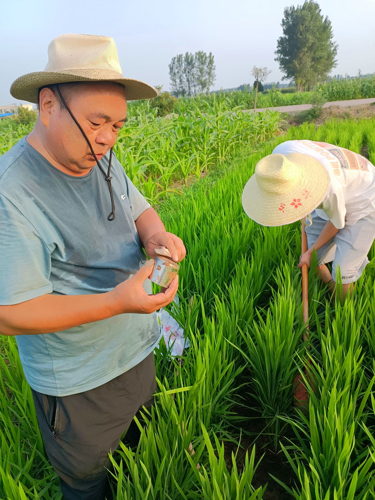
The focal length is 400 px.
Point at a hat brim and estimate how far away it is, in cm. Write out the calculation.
Location: (95, 75)
Edges: (12, 83), (154, 89)
Size in the image = √((154 - 12)² + (89 - 83)²) = 142 px
Physical size ≈ 33.6 cm
Depth = focal length · physical size / size in the image = 400 · 33.6 / 142 = 94.6 cm
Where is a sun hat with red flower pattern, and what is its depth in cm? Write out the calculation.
Location: (285, 189)
Edges: (244, 209), (325, 169)
Size in the image = √((325 - 244)² + (209 - 169)²) = 90 px
Physical size ≈ 38.0 cm
Depth = focal length · physical size / size in the image = 400 · 38.0 / 90 = 168.9 cm
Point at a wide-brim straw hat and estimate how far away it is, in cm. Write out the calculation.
Location: (79, 67)
Edges: (13, 81), (152, 87)
Size in the image = √((152 - 13)² + (87 - 81)²) = 139 px
Physical size ≈ 32.7 cm
Depth = focal length · physical size / size in the image = 400 · 32.7 / 139 = 94.1 cm
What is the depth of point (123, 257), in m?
1.179
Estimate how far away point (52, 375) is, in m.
1.045
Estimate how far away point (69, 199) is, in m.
1.012
